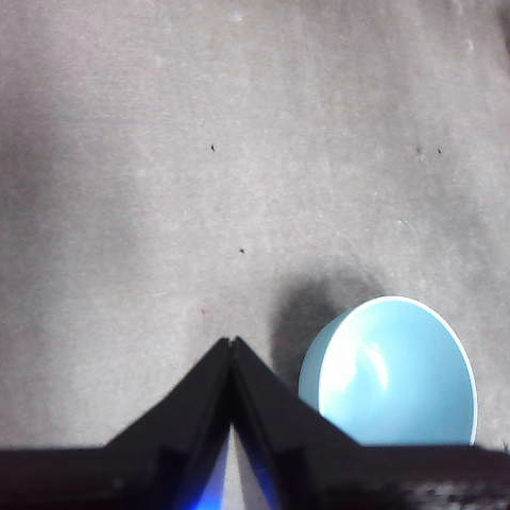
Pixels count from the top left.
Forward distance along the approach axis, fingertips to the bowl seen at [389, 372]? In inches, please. About 7.6in.
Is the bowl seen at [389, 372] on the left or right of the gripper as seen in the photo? Right.
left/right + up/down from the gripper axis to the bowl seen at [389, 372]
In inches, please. Right by 4.5in / down by 5.1in.
